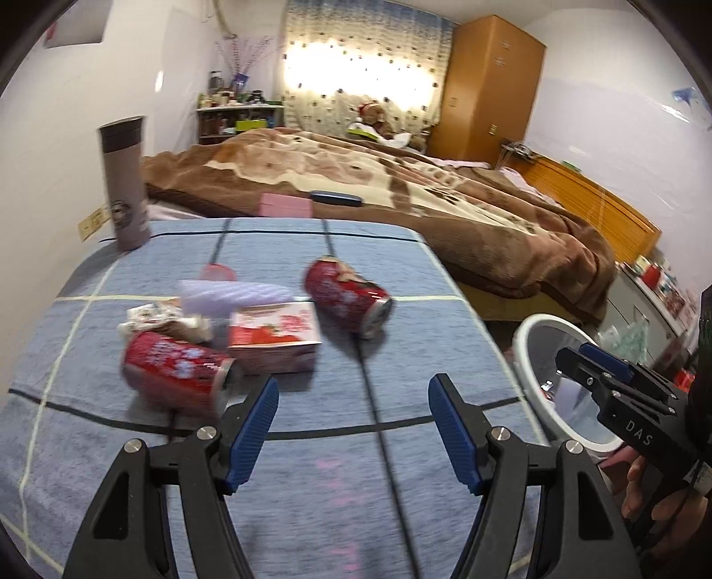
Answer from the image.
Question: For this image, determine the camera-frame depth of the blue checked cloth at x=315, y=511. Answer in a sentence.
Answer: It's 0.142 metres away.

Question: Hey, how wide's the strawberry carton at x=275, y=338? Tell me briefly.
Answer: Approximately 0.072 metres.

